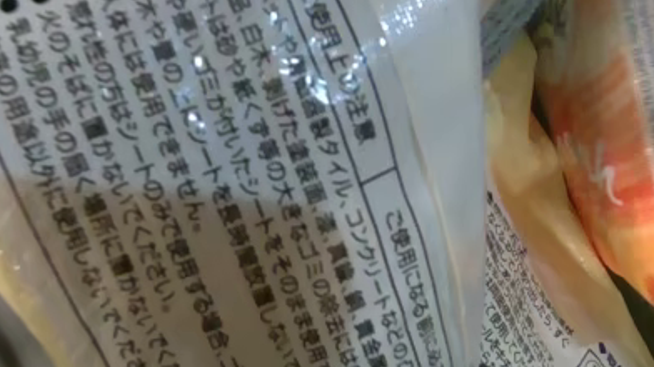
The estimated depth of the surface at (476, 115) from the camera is 7.6 centimeters.
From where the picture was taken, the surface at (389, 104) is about 6.8 centimeters away.
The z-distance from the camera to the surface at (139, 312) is 6.1 centimeters.
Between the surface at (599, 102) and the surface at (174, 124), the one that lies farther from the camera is the surface at (599, 102).
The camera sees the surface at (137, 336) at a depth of 6.1 centimeters.
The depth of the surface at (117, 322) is 6.1 centimeters.
